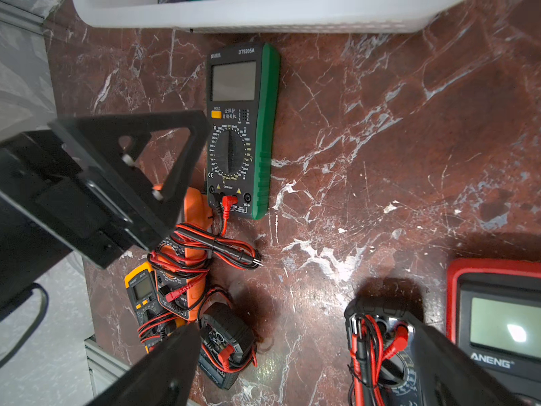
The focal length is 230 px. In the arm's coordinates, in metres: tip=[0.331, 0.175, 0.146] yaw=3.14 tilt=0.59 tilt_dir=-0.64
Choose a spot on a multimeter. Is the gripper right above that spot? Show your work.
Multimeter: at (242, 68)
Spot straight below the gripper: (374, 243)
Gap right in the picture ~ -0.132 m
Gap up in the picture ~ 0.161 m
Picture right, in the arm's axes = (cos(yaw), sin(yaw)) = (cos(3.14), sin(3.14)) = (-1.000, 0.002)
Picture up, in the arm's axes = (-sin(yaw), cos(yaw)) = (-0.002, -1.000)
Move = gap right * picture right + gap up * picture up = -0.132 * (-1.000, 0.002) + 0.161 * (-0.002, -1.000) = (0.132, -0.161) m
New position = tip + move = (0.331, 0.175) + (0.132, -0.161) = (0.463, 0.014) m
Length of the move = sqrt(0.132**2 + (-0.161)**2) = 0.208 m
Lined up (within 0.02 m)? 0.208 >= 0.02, so no
